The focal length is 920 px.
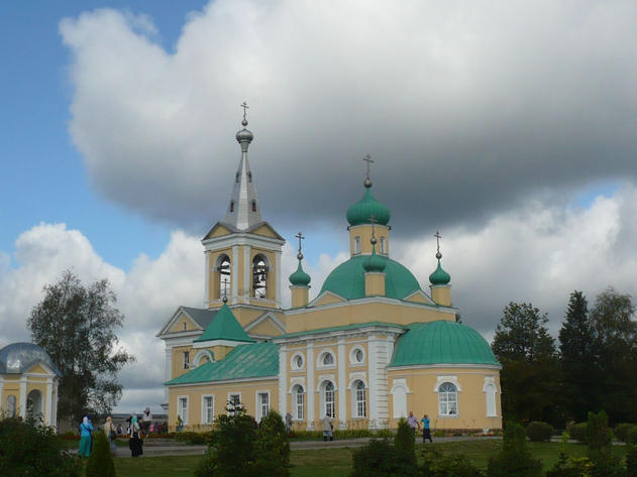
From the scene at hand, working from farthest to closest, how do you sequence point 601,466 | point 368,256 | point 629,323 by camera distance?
point 629,323
point 368,256
point 601,466

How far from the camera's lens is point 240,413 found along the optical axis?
1832cm

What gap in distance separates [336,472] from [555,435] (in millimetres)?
30934

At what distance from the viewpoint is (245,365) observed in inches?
2349

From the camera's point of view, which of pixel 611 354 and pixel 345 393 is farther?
pixel 611 354

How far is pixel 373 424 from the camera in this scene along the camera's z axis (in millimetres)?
48677

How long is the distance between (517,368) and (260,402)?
55.8 ft

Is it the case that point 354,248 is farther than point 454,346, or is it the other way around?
point 354,248

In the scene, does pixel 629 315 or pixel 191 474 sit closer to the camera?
pixel 191 474

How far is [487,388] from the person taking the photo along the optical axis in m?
47.6

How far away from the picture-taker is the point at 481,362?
47.5m

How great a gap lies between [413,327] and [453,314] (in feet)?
19.6

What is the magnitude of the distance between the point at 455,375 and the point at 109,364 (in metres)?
24.2

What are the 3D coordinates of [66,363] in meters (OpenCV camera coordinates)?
(-16.10, 7.98, 58.93)

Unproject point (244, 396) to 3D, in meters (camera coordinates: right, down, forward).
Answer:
(-4.59, 9.86, 57.61)

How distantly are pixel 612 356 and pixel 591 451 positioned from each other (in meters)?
36.7

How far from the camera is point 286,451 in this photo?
2230 cm

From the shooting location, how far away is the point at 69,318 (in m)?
59.4

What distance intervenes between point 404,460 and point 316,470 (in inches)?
331

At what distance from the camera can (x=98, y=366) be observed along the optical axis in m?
59.5

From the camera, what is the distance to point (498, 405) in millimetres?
48052

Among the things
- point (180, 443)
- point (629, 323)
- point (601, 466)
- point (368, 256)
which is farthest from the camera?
point (629, 323)

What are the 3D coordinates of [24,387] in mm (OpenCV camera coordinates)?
(-14788, 7519, 46558)
